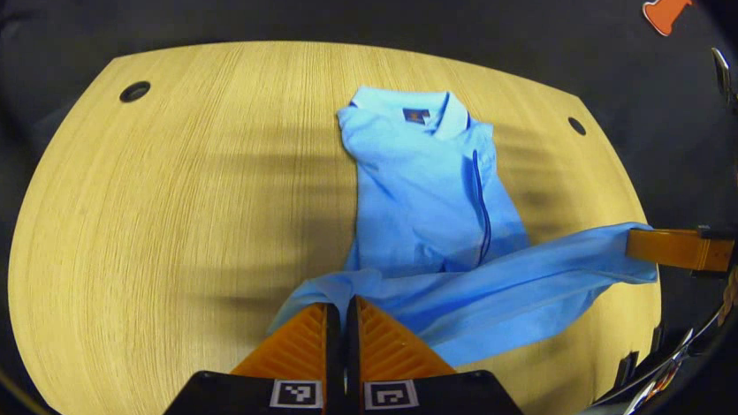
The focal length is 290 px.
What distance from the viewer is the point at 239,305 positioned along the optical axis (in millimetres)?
223

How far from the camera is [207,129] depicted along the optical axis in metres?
0.308

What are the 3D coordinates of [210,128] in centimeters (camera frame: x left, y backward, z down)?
(20.3, -31.0, -11.5)

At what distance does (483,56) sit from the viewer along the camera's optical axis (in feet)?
1.464

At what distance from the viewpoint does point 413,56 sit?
0.470 m

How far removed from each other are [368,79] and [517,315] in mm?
420

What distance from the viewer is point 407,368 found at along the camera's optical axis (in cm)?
8.8

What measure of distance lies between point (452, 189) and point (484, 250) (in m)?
0.088

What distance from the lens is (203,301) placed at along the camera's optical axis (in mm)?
215

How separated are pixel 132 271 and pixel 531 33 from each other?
0.727 metres

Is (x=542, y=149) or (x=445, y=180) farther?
(x=542, y=149)

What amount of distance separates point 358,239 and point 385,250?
2.9 cm

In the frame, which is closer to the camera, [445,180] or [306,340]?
[306,340]

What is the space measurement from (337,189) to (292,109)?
0.497 feet

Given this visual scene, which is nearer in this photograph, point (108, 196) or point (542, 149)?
point (108, 196)

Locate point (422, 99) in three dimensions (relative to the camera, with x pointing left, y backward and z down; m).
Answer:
(-0.085, -0.397, -0.185)

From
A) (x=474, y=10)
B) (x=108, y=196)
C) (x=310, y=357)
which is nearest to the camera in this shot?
(x=310, y=357)

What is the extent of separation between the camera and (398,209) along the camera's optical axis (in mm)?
298

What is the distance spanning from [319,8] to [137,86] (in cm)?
34.7

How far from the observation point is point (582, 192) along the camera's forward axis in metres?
0.385

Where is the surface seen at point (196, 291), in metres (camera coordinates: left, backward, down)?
(0.158, -0.218, 0.092)

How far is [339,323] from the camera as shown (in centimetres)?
12.5

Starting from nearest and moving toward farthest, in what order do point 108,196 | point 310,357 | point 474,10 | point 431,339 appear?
point 310,357, point 431,339, point 108,196, point 474,10
